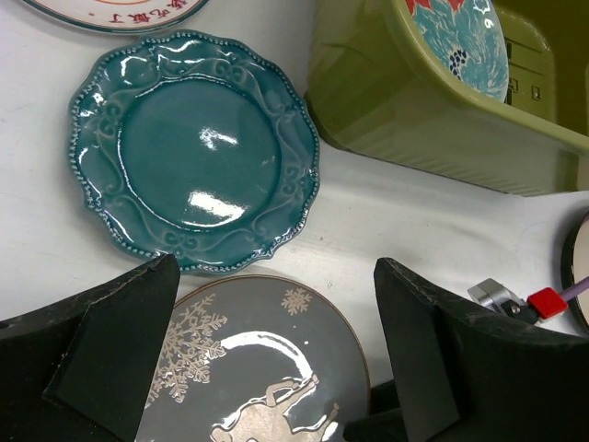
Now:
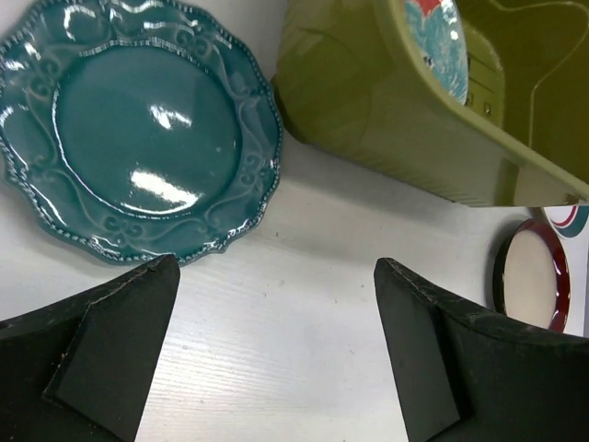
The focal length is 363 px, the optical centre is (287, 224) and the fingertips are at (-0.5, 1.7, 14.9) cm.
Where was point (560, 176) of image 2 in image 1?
out of view
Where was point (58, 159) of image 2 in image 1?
[124, 187]
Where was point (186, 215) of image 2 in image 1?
[235, 227]
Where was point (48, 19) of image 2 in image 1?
[109, 71]
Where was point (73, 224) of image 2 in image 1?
[139, 240]
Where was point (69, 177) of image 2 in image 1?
[134, 200]
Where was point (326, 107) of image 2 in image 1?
[355, 113]
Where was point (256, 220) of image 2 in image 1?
[299, 226]
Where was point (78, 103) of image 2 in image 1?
[138, 137]
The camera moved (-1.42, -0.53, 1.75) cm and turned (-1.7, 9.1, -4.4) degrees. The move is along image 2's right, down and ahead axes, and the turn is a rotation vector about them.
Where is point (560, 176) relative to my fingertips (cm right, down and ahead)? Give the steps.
Same point in image 1: out of view, so can't triangulate
Depth by eye ~ 26.7 cm
Right of the camera ~ 20.4 cm
Down from the camera ~ -3.6 cm
From the fingertips = (right, down, depth) - fingertips = (20.4, -3.6, 26.7) - (-0.5, 1.7, 14.9) = (20.9, -5.3, 11.8) cm
If I closed now, would that point be between the fingertips? no
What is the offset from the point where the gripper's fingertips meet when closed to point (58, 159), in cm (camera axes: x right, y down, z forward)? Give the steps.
Same point in image 1: (124, 187)
Lens distortion: small
Without the rotation = (124, 187) rotated by (1.7, -9.1, 4.4) degrees = (52, 156)
Shift in x = 52 - 58 = -6 px, too small to triangulate
Depth by eye ~ 23.5 cm
Right of the camera ~ -15.1 cm
Down from the camera ~ -4.3 cm
From the fingertips = (right, down, depth) - fingertips = (-15.1, -4.3, 23.5) - (-0.5, 1.7, 14.9) = (-14.6, -6.0, 8.6) cm
If I closed now, would that point be between the fingertips? no
